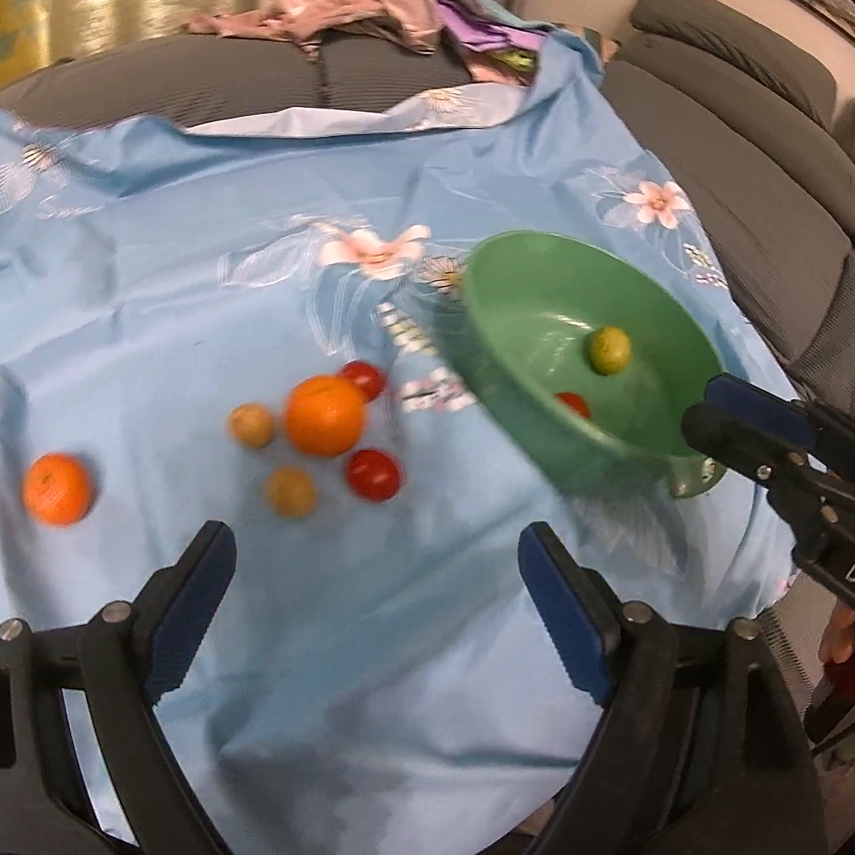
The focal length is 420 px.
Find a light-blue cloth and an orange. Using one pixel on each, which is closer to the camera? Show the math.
Light-blue cloth: at (134, 280), depth ~ 27.4 cm
Orange: at (326, 415), depth ~ 21.4 cm
Depths: 21.4 < 27.4
Answer: orange
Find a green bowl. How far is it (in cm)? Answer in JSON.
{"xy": [537, 292], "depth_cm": 31.1}
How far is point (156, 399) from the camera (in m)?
0.243
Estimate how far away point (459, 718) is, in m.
0.153
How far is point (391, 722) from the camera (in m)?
0.139
